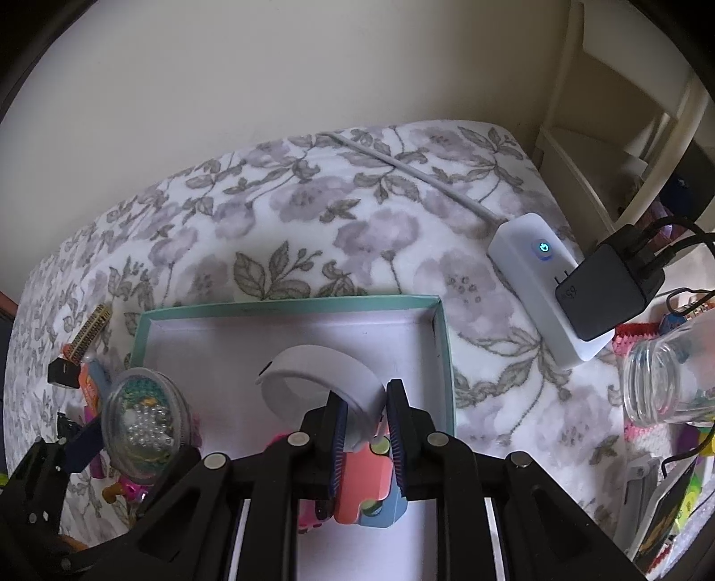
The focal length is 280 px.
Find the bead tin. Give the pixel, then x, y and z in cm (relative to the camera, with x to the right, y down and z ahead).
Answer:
(145, 421), at (-12.5, 6.1, 11.3)

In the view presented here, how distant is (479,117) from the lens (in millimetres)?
287

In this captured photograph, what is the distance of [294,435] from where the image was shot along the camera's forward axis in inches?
3.05

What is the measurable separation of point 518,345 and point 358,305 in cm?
11.5

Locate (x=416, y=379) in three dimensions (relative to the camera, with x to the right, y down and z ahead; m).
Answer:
(0.034, 0.041, 0.168)

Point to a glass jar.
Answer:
[662, 384]

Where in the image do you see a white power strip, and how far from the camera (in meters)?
(532,268), 0.162 meters

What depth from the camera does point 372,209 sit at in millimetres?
225

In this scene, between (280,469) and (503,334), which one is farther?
(503,334)

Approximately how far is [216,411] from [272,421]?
4.6 centimetres

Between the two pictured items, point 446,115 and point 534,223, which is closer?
point 534,223

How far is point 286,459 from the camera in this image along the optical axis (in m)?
0.066

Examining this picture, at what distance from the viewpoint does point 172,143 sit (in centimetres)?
26.9

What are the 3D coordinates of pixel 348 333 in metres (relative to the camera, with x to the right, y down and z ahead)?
(-0.009, 0.012, 0.183)

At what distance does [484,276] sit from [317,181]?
0.178 metres

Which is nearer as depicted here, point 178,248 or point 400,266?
point 400,266

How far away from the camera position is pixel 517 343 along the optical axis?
0.561 feet

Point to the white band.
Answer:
(312, 367)

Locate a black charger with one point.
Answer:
(608, 291)

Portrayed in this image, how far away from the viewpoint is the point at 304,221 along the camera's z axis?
227 millimetres

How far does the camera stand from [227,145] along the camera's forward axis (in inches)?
11.64

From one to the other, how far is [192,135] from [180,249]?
193 mm
